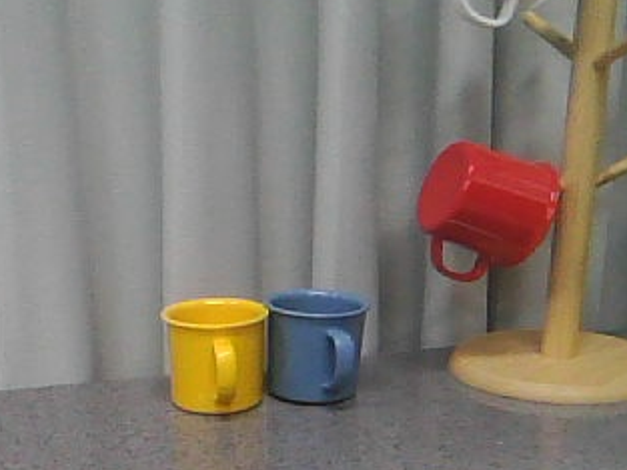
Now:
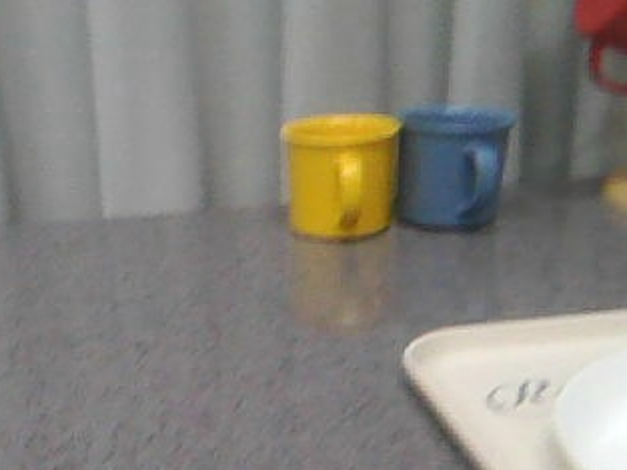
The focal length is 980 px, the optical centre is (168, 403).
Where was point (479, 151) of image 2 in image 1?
[339, 333]
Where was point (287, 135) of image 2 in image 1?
[167, 316]
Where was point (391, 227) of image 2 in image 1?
[263, 401]
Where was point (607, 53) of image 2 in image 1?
[447, 245]
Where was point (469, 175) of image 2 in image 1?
[331, 355]
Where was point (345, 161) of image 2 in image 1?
[220, 343]
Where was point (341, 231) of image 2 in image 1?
[218, 407]
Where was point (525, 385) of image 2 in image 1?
out of view
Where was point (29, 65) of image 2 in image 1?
out of view
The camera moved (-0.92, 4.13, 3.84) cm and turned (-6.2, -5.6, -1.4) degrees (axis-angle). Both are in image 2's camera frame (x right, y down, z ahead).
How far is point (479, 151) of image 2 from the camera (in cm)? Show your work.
In image 1: (339, 333)
Lens distortion: small
Without the rotation = (339, 333) rotated by (6.2, 5.6, 1.4) degrees = (446, 228)
Shift in y = 228 − 151 = 77 px
Pixels from centre = 228 − 403 = -175 px
Depth = (focal length × move down − pixels from centre × move ahead) ÷ shift = (980 × 4.13 − (-175) × 3.84) ÷ 77 = (4047.4 − (-672)) ÷ 77 = 4719.4 ÷ 77 = 61.3 cm
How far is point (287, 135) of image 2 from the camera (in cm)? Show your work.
In image 1: (167, 316)
Lens distortion: small
Without the rotation = (167, 316) rotated by (6.2, 5.6, 1.4) degrees = (267, 208)
Shift in y = 208 − 135 = 73 px
Pixels from centre = 208 − 403 = -195 px
Depth = (focal length × move down − pixels from centre × move ahead) ÷ shift = (980 × 4.13 − (-195) × 3.84) ÷ 73 = (4047.4 − (-748.8)) ÷ 73 = 4796.2 ÷ 73 = 65.7 cm
